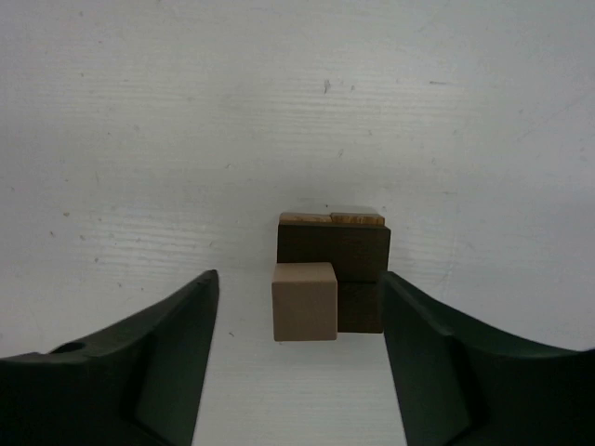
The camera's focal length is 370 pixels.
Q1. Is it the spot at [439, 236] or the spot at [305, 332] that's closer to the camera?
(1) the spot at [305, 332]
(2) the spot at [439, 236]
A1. 1

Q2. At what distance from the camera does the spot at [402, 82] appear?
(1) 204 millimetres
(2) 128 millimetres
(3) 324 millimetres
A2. 1

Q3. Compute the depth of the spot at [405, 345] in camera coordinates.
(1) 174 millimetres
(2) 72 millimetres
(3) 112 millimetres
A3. 3

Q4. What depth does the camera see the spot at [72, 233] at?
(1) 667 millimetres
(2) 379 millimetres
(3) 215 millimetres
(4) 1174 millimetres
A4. 3

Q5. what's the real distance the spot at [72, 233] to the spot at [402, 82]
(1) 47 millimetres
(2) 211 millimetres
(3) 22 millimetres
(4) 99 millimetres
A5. 2

